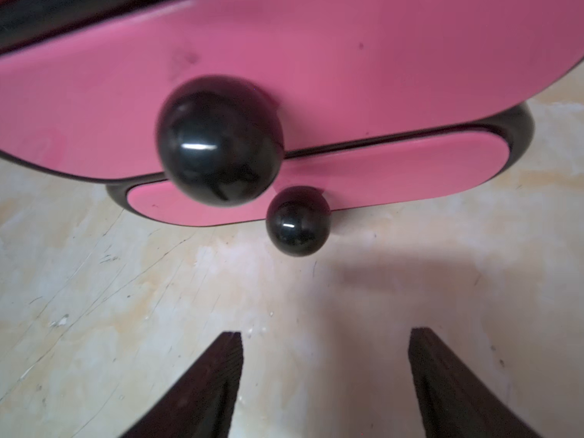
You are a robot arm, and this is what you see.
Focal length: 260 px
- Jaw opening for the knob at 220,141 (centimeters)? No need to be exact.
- Approx. 3 centimeters
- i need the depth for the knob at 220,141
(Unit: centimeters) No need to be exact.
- Approx. 6 centimeters
